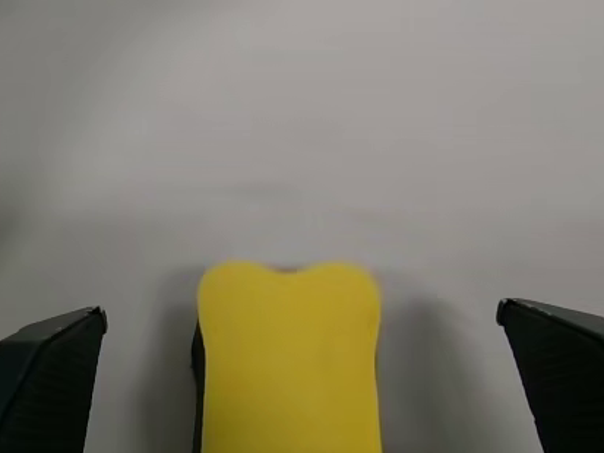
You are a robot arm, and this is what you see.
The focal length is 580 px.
quick check: pixel column 18, row 420 or the eraser located at column 287, row 434 closer to cam?
Answer: pixel column 18, row 420
Quick one: depth of pixel column 375, row 406 (m)? Leave out the unit.
Answer: 0.098
Which object, pixel column 34, row 399 or pixel column 132, row 328, has more distance to the camera?
Answer: pixel column 132, row 328
What distance separates pixel column 323, row 361 from the camera (m)? Leave out the unit.
Answer: 0.100
Pixel column 436, row 423 vs pixel column 350, row 199, which is nearer the lens?
Answer: pixel column 436, row 423
